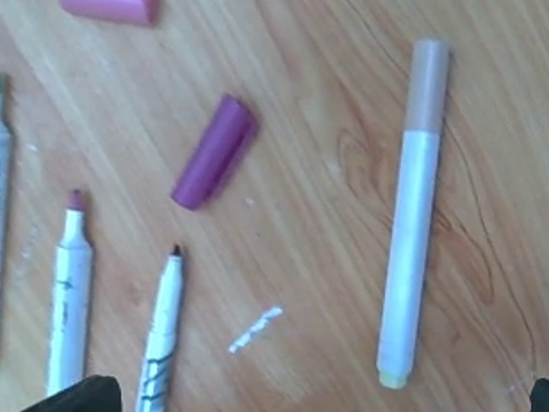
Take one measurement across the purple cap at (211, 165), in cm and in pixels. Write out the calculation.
True size ≈ 4.0 cm
Edges: (189, 207), (244, 106)
Size in the image = √((244 − 189)² + (207 − 106)²) = 115 px
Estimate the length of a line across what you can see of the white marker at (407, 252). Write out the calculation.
True size ≈ 12.2 cm
Edges: (392, 388), (433, 40)
Size in the image = √((433 − 392)² + (388 − 40)²) = 350 px
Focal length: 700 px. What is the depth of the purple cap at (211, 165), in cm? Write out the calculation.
Distance from the camera = focal length × true size ÷ size in the image = 700 × 4.0 ÷ 115 = 24.3 cm
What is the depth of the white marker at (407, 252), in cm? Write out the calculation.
Distance from the camera = focal length × true size ÷ size in the image = 700 × 12.2 ÷ 350 = 24.4 cm
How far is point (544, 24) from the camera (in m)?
0.239
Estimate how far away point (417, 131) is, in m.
0.238
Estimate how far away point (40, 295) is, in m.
0.263
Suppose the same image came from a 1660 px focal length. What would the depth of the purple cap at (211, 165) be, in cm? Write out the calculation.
Distance from the camera = focal length × true size ÷ size in the image = 1660 × 4.0 ÷ 115 = 57.7 cm
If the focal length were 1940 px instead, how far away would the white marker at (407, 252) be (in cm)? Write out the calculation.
Distance from the camera = focal length × true size ÷ size in the image = 1940 × 12.2 ÷ 350 = 67.6 cm
